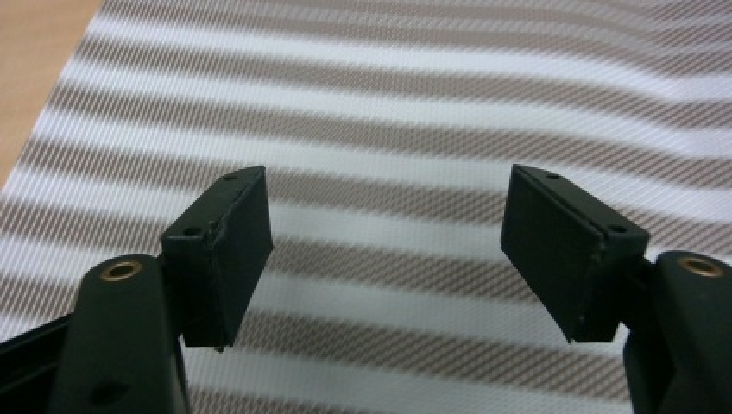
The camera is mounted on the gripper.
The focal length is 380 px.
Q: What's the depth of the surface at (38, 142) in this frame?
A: About 14.9 centimetres
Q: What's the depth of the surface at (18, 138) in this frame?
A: About 14.9 centimetres
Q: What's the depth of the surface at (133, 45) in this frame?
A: About 16.4 centimetres
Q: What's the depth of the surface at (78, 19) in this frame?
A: About 16.8 centimetres
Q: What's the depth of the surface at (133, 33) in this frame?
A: About 16.6 centimetres
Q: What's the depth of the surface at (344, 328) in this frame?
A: About 12.9 centimetres
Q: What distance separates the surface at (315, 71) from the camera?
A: About 16.1 centimetres
